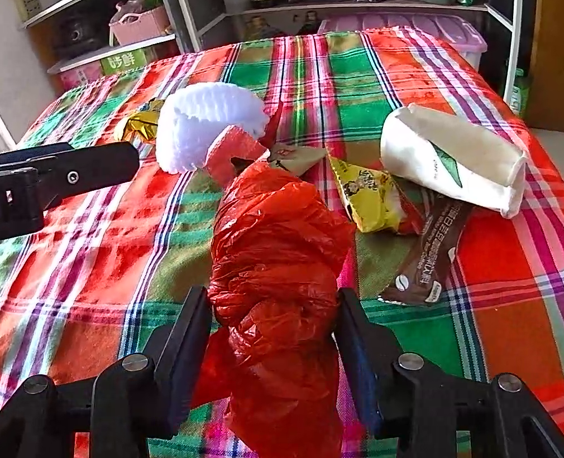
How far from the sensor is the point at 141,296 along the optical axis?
0.171 metres

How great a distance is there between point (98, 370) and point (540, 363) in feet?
0.685

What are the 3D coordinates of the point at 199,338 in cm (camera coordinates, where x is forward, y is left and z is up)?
(9.4, 2.3, -3.2)

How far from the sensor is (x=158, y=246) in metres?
0.196

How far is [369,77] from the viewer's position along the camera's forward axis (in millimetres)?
297

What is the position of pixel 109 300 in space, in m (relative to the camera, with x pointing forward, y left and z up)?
(0.173, 0.096, -0.041)

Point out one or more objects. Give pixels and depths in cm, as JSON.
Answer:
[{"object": "red bag", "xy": [276, 278], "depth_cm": 10.0}]

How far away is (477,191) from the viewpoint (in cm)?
13.5

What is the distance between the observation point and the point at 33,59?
100.4 centimetres

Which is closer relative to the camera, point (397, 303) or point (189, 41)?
point (397, 303)

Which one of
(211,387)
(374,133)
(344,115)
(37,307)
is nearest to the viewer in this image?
(211,387)

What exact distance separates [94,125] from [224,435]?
1.168 ft

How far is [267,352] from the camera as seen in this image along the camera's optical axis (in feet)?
0.306

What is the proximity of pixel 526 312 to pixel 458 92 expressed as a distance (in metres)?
0.207

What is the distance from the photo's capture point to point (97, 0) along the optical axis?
38.16 inches

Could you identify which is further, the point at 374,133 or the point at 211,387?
the point at 374,133

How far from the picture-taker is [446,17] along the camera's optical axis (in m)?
0.955

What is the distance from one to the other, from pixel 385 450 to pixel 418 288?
7.1 cm
